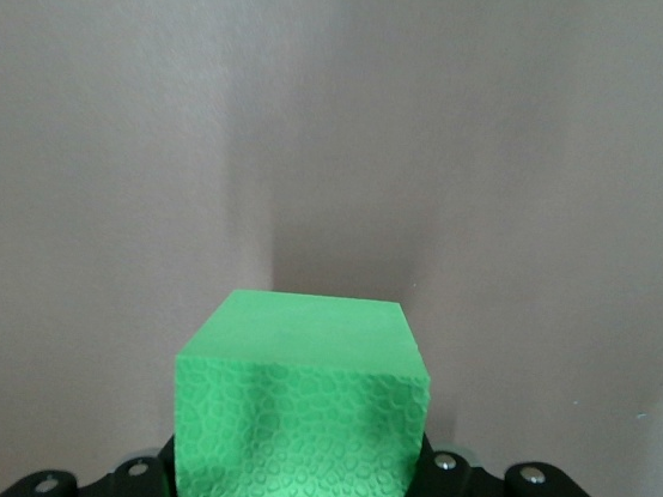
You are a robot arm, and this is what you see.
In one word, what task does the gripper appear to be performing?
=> Grasping
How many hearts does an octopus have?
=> Three hearts
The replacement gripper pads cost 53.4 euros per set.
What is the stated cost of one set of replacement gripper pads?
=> 53.4 euros
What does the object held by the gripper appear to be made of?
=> It appears to be made of foam.
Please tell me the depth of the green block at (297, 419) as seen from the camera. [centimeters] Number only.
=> 10.2
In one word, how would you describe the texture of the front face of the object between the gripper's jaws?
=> Bumpy
